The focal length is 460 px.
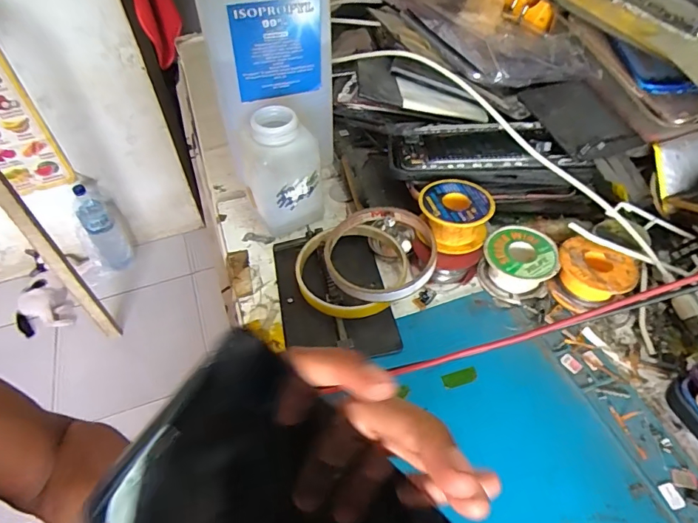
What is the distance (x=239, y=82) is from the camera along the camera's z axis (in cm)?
36.5

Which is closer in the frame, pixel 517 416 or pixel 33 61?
pixel 517 416

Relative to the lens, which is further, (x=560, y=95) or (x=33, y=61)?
(x=33, y=61)

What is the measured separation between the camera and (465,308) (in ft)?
1.114

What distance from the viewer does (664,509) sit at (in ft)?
0.830

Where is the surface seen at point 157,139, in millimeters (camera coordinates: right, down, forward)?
(-581, -372, 1392)

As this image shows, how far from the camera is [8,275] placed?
5.169 ft

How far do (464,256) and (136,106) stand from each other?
4.172ft

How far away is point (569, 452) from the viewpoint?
27.4cm

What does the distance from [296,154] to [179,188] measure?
51.78 inches

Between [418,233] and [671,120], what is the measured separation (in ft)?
0.666

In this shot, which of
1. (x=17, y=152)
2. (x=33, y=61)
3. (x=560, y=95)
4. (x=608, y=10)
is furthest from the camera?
(x=17, y=152)

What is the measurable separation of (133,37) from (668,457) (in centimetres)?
146.2

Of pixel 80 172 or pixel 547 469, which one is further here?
pixel 80 172

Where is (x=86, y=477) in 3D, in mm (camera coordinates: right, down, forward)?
(-183, 151, 319)

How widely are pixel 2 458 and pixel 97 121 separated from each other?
1.231 m

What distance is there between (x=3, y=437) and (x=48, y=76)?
3.970ft

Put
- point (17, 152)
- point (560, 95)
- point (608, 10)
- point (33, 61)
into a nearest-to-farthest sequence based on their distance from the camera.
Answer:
point (608, 10), point (560, 95), point (33, 61), point (17, 152)

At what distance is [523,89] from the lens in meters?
0.400

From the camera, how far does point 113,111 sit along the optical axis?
1.298m

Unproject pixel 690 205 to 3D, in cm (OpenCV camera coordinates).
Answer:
(26.1, -4.3, 35.0)

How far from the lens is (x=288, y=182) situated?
34.9 cm

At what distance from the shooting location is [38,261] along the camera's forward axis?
1.542m
